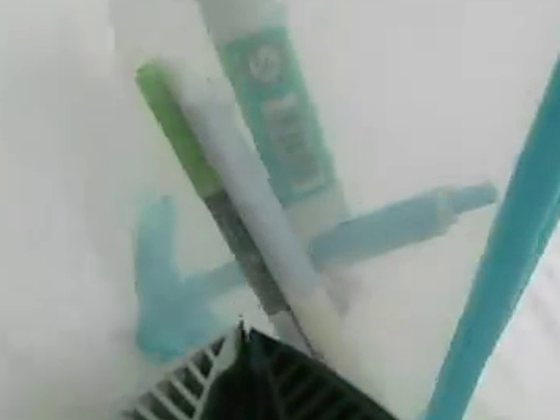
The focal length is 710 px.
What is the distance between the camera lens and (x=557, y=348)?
24.2cm

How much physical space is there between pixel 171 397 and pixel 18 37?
269 mm

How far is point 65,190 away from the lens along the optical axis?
316mm

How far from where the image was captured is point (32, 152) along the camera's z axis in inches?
12.73

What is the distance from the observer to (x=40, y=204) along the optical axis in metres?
0.317

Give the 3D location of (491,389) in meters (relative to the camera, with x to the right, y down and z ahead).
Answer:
(0.071, 0.060, 0.241)

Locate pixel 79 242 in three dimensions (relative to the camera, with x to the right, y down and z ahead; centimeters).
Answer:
(-8.6, 1.4, 30.7)

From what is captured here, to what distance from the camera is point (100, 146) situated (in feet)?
1.033

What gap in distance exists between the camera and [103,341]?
28.7 cm

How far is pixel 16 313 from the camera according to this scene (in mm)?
304

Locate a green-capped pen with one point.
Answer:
[215,180]

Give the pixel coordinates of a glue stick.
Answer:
(268,100)

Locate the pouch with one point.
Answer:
(410, 13)

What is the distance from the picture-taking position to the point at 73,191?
31.4 cm
